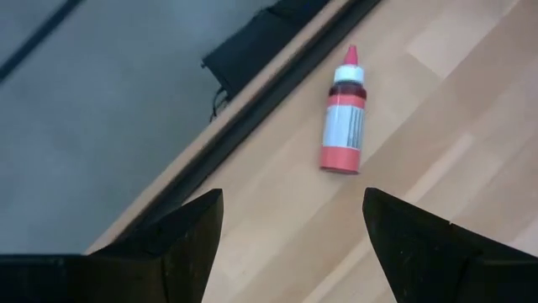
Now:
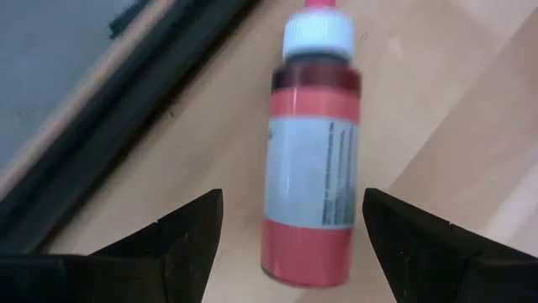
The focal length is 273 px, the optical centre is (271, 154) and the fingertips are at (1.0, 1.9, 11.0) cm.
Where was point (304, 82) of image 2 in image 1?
[343, 92]
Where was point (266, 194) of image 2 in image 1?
[323, 136]
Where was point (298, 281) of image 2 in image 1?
[335, 168]
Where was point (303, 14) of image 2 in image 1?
[344, 66]
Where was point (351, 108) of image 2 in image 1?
[362, 104]
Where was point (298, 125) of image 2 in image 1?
[339, 109]
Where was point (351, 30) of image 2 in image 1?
[363, 74]
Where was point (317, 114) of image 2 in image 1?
[347, 105]
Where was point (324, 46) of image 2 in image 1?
[351, 79]
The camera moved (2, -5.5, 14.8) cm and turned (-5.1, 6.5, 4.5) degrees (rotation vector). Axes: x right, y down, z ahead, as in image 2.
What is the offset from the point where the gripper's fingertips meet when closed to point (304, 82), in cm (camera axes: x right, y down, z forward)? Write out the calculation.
Match in image 1: (343, 92)
Lens distortion: small, but the parallax is too slight for a reliable depth
Depth by eye ≈ 9.6 cm
Right of the camera = (x - centre x) × depth / focal length = (304 - 271) × 9.6 / 273 = 1.2 cm
Down from the camera = (y - centre y) × depth / focal length = (82 - 154) × 9.6 / 273 = -2.5 cm
From the fingertips = (right, down, depth) - fingertips = (1.2, -2.5, 9.6) - (1.0, 1.9, 11.0) = (0.2, -4.4, -1.4) cm
Between the fingers? no
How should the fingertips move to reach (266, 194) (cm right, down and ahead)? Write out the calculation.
Match in image 1: (323, 136)
Lens distortion: small
With the camera's turn undone = (323, 136) rotated by (5.1, -6.5, -4.5) degrees = (289, 109)
Disparity in y = 109 - 194 = -85 px
Pixels from centre = 109 - 154 = -45 px
Depth = (focal length × move down - pixels from centre × move ahead) / disparity = (273 × (-5.5) - (-45) × 14.8) / (-85) = (-1501.5 - (-666)) / (-85) = -835.5 / (-85) = 9.8 cm
Right of the camera = (x - centre x) × depth / focal length = (266 - 271) × 9.8 / 273 = -0.2 cm
Down from the camera = (y - centre y) × depth / focal length = (194 - 154) × 9.8 / 273 = 1.4 cm
From the fingertips = (right, down, depth) - fingertips = (-0.2, 1.4, 9.8) - (1.0, 1.9, 11.0) = (-1.2, -0.5, -1.2) cm
Between the fingers? yes
